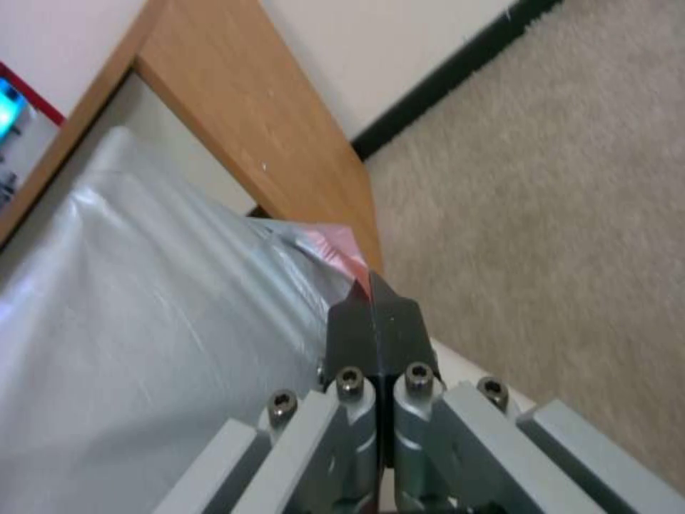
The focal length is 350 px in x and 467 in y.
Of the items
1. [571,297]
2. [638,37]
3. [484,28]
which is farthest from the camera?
[484,28]

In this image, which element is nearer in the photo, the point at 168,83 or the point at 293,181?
the point at 168,83

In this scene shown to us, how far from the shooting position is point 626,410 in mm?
363

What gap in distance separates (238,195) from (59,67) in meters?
0.514

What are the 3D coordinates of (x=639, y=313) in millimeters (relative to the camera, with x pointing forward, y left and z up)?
(396, -342, -50)

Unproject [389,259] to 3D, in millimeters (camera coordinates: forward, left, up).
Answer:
(648, -88, -5)

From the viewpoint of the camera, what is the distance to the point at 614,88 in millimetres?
529

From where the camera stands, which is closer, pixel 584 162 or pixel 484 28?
pixel 584 162

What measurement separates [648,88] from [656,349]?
0.304m

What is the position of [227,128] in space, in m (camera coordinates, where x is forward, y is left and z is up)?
(0.369, 0.121, 0.101)

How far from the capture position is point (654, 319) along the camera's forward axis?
1.262ft

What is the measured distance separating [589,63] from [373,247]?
42.3cm

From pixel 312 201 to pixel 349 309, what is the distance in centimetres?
36.7

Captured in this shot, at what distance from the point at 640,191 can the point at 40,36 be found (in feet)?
3.122

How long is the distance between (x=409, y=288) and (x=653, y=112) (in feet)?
1.271

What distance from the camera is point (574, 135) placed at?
539mm

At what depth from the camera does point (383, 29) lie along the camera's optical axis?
0.663 meters

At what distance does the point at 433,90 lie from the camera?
74.3 cm

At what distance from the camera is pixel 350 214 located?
0.592 metres

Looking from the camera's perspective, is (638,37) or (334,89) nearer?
(638,37)

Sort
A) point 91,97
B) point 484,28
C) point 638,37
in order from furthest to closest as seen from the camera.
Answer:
point 484,28, point 638,37, point 91,97

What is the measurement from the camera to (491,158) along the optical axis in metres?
0.609

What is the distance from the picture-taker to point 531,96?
2.011ft
